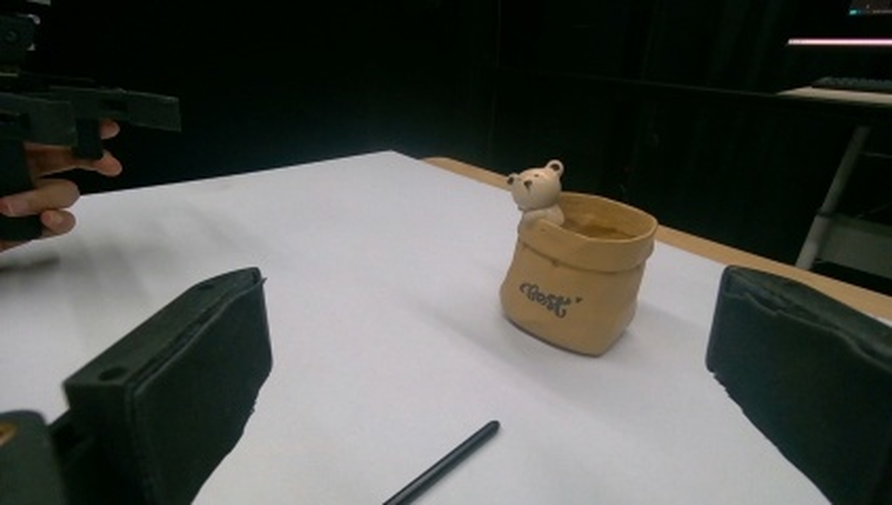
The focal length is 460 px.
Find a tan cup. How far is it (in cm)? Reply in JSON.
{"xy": [569, 293], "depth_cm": 25.7}
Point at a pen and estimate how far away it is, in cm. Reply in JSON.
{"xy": [453, 457], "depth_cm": 20.0}
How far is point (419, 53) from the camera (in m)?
1.32
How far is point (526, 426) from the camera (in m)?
0.22
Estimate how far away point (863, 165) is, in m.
1.35
